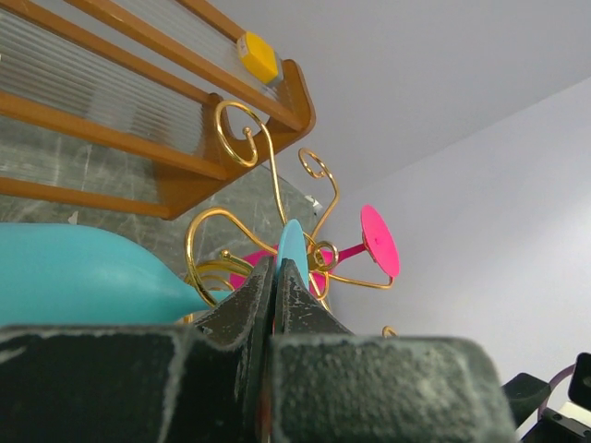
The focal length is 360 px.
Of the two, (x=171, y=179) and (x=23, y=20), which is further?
(x=171, y=179)

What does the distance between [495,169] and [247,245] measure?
1.887 ft

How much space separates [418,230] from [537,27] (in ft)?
1.49

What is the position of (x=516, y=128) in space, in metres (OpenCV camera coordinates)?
(0.500, -0.215, 0.806)

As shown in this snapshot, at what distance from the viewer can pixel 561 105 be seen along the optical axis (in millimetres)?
763

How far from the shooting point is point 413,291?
832mm

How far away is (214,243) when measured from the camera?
0.66 metres

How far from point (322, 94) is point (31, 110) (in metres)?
0.53

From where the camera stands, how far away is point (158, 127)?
460 millimetres

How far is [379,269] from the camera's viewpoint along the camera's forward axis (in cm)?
90.1

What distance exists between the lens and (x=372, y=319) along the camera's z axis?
0.87 meters

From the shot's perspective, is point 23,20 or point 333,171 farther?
point 333,171

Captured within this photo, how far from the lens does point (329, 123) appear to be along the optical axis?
80.4 cm

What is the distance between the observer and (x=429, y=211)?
87.0cm

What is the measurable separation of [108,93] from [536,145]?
81.9 centimetres

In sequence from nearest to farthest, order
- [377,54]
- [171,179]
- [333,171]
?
[171,179] → [377,54] → [333,171]

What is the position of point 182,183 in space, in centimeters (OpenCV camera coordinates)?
(-17.5, -6.4, 56.4)

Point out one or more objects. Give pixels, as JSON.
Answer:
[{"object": "blue glass", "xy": [83, 272]}]
